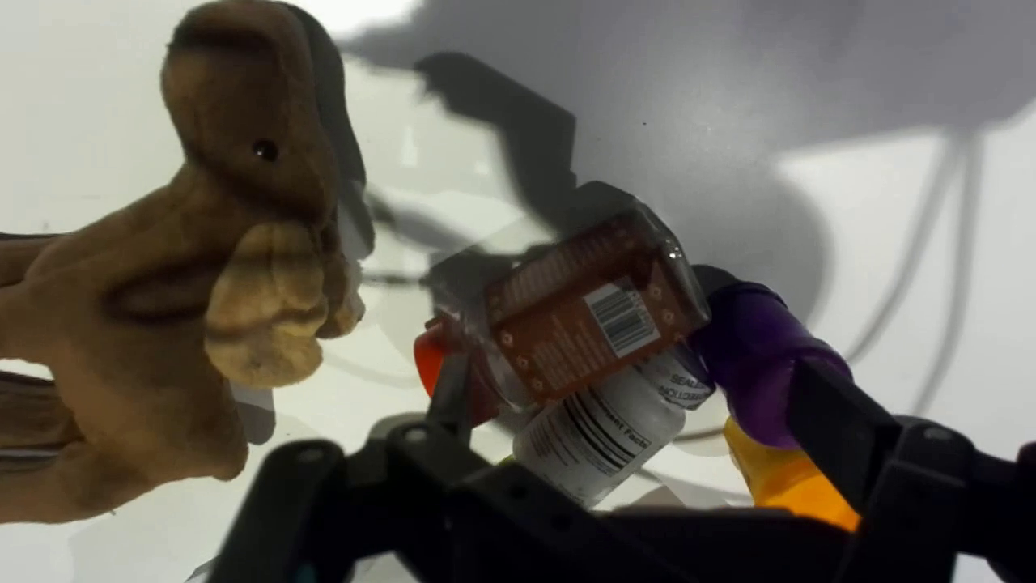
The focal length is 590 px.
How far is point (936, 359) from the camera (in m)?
0.29
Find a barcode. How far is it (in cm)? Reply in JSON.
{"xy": [624, 321], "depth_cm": 21.2}
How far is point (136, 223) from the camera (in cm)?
17.9
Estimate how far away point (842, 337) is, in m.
0.28
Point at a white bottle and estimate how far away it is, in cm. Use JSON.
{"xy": [599, 431], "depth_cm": 23.6}
